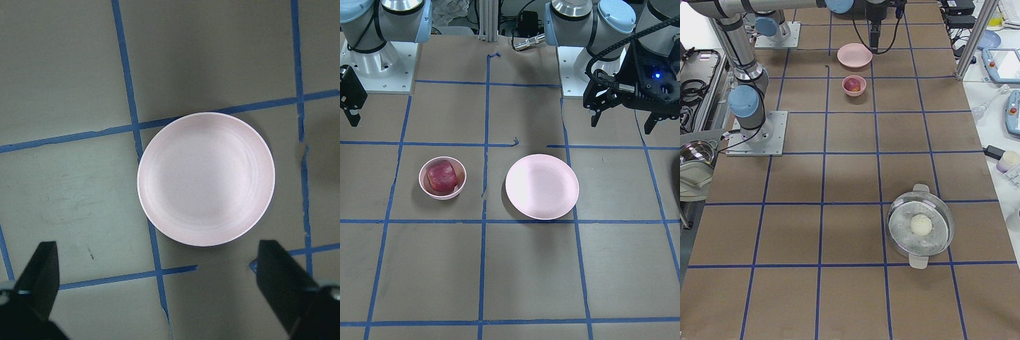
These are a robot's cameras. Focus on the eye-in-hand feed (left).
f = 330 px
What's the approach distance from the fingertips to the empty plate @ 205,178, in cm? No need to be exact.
34

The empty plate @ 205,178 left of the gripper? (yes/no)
No

